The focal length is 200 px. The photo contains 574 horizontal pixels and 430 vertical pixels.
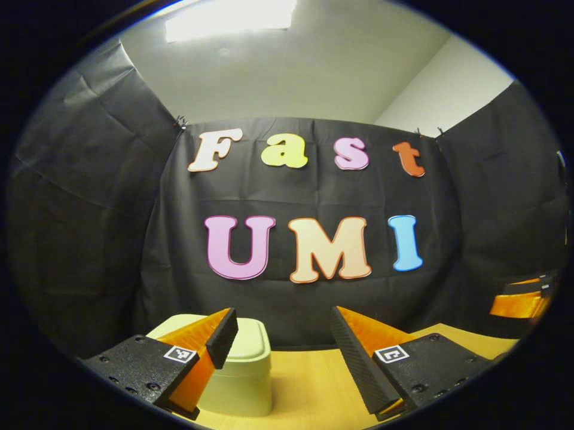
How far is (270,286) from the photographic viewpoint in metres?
0.65

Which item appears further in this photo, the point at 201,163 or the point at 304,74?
the point at 304,74

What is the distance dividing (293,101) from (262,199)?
1672 mm

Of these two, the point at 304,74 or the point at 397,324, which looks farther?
the point at 304,74

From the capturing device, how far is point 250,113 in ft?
6.24

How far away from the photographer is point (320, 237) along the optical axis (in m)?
0.70

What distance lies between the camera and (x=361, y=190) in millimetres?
762

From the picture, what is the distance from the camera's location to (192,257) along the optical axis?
680 mm

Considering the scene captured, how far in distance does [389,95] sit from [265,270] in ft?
7.34

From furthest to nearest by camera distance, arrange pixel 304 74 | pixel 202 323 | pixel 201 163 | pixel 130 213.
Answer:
pixel 304 74
pixel 201 163
pixel 130 213
pixel 202 323

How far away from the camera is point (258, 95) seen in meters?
1.65

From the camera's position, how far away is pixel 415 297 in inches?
23.79

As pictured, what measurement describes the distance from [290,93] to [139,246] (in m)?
2.02

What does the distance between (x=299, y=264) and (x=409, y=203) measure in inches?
22.57

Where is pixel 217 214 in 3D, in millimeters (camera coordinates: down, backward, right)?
(-4, -726, -278)

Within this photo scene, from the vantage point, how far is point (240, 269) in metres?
0.66

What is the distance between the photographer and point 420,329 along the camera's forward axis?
21.55 inches

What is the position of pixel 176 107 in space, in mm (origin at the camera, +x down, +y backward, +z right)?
(-1505, -1652, -1355)

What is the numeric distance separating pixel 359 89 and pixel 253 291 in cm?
219.0

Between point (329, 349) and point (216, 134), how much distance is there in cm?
129.6

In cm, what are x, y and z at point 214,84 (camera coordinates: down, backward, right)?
(-157.0, -142.6, -76.5)

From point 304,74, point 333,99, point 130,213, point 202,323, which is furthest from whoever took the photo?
point 333,99
